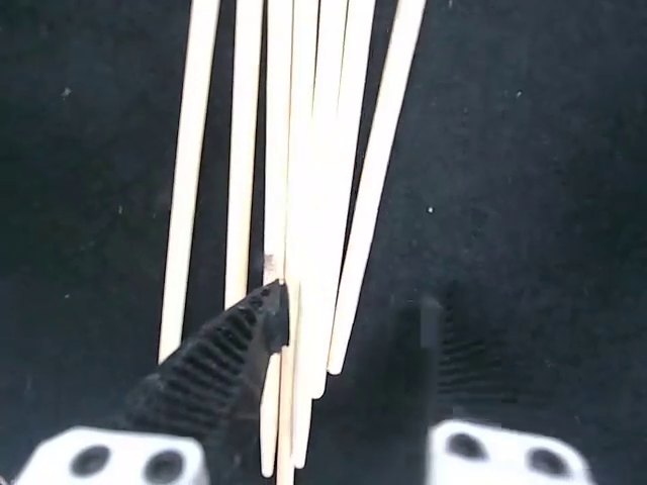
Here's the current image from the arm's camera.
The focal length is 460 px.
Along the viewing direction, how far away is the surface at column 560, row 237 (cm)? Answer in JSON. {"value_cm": 12.8}
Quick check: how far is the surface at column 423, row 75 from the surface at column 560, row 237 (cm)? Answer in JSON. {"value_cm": 6.0}
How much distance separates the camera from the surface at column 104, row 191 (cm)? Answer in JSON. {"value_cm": 12.4}
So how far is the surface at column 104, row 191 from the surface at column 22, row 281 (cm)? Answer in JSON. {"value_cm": 3.8}
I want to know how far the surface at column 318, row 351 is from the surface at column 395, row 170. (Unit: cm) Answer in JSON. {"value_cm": 5.6}
